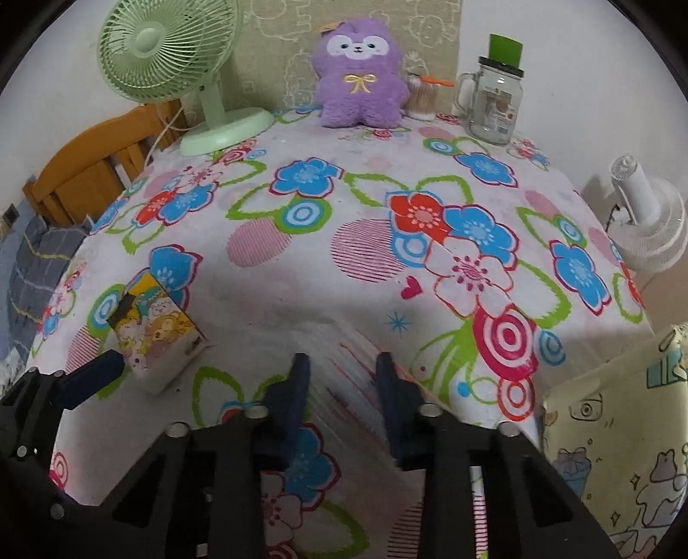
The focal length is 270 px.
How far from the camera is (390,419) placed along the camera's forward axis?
0.08 m

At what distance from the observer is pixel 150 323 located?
129 millimetres

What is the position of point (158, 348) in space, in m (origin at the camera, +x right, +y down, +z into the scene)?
(-0.103, 0.030, 0.121)

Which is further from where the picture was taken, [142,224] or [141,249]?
[142,224]

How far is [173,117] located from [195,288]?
0.49 meters

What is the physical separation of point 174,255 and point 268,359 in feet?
0.45

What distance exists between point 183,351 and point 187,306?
4.6 cm

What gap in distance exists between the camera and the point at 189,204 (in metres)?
0.24

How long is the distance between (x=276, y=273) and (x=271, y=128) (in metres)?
0.31

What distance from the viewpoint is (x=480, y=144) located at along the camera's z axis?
310 mm

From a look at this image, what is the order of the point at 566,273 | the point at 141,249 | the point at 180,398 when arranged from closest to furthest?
the point at 180,398, the point at 566,273, the point at 141,249

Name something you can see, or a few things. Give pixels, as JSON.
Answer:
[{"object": "white fan", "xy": [645, 224]}, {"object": "patterned bag", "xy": [615, 443]}, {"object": "clear plastic box", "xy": [344, 366]}]

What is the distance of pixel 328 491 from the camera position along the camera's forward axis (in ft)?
0.34

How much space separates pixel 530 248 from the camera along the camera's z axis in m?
0.18

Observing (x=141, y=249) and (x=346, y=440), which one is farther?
(x=141, y=249)

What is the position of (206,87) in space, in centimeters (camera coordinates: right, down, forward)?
(-21.0, -32.1, 27.5)

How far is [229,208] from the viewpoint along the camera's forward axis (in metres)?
0.23

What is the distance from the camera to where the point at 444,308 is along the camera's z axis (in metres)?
0.16
